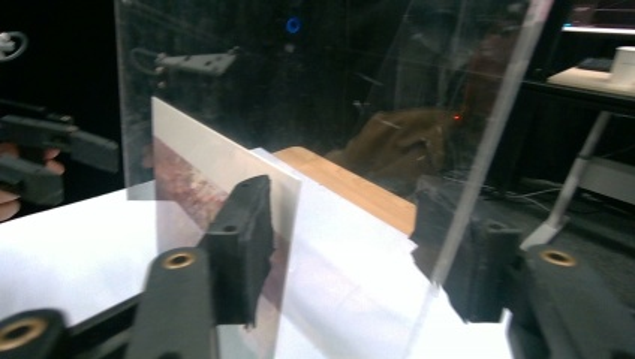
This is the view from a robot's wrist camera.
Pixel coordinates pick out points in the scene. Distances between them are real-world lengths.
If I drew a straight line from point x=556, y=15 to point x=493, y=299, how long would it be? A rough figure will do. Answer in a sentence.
The actual distance between point x=556, y=15 and point x=493, y=299 is close to 5 feet.
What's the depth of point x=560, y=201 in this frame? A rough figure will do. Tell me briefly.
Along the camera's viewing axis, point x=560, y=201 is 5 feet out.
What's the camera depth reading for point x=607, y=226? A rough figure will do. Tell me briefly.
The camera is separated from point x=607, y=226 by 5 feet.
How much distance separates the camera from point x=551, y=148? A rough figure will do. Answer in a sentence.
The distance between the camera and point x=551, y=148 comes out to 5 feet.
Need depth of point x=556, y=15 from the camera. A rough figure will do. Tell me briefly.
Point x=556, y=15 has a depth from the camera of 4 feet.
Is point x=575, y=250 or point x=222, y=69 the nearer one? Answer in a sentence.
Of point x=222, y=69 and point x=575, y=250, the one nearer the lens is point x=222, y=69.
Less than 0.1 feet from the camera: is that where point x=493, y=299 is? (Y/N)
N
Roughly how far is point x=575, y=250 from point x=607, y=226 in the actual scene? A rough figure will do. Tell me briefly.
The distance from point x=575, y=250 to point x=607, y=226 is 1 foot.
